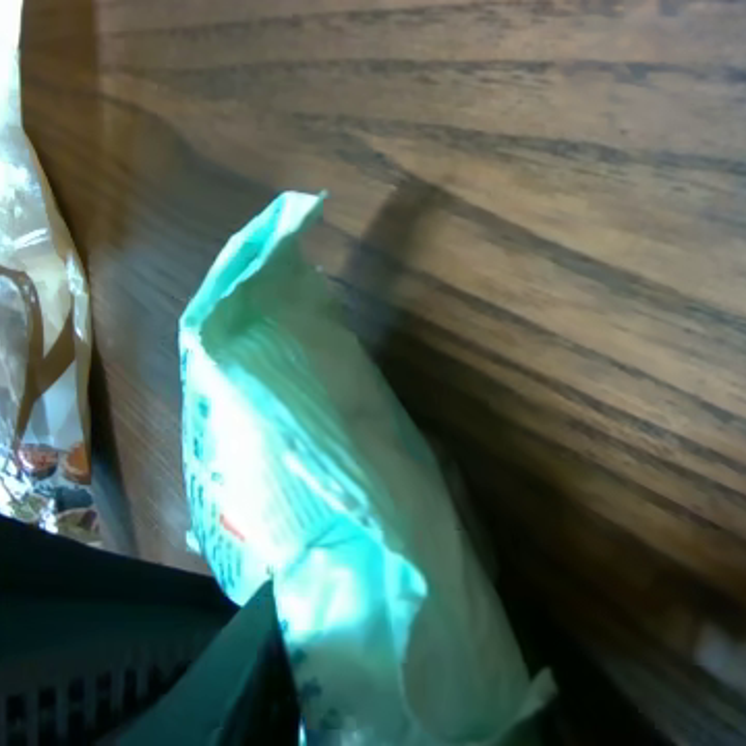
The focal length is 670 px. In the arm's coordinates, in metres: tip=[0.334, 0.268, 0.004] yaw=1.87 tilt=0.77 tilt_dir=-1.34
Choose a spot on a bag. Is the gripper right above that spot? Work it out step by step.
Bag: at (320, 500)
Spot straight below the gripper: (473, 575)
Offset right in the picture: about -0.003 m
Offset up in the picture: about 0.023 m
Picture right, in the arm's axes = (cos(yaw), sin(yaw)) = (cos(1.87), sin(1.87)) = (-0.295, 0.956)
Picture up, in the arm's axes = (-sin(yaw), cos(yaw)) = (-0.956, -0.295)
Move = offset right * picture right + offset up * picture up = -0.003 * (-0.295, 0.956) + 0.023 * (-0.956, -0.295) = (-0.021, -0.010) m
New position = tip + move = (0.334, 0.268) + (-0.021, -0.010) = (0.313, 0.258) m
Length of the move = sqrt((-0.021)^2 + (-0.010)^2) = 0.023 m
Lined up (within 0.02 m)? 0.023 >= 0.02, so no
